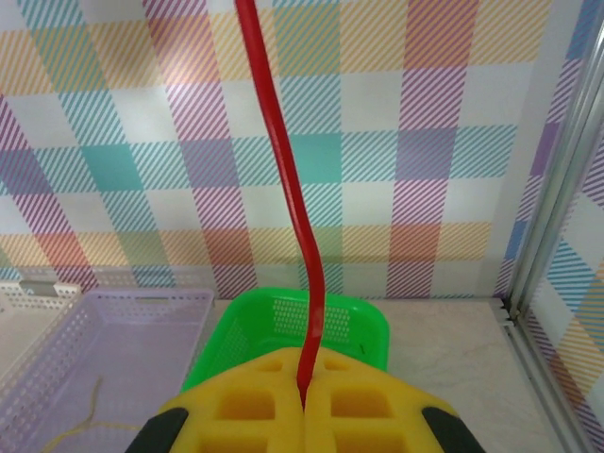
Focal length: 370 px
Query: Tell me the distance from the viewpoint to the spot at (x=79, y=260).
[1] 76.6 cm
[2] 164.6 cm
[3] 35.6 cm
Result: 1
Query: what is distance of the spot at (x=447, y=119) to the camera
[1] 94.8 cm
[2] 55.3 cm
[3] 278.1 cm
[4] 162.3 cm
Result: 2
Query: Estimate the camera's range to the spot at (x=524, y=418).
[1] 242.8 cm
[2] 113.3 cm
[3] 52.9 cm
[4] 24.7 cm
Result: 3
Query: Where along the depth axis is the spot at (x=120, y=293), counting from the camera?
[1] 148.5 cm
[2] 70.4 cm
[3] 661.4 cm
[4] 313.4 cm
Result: 2
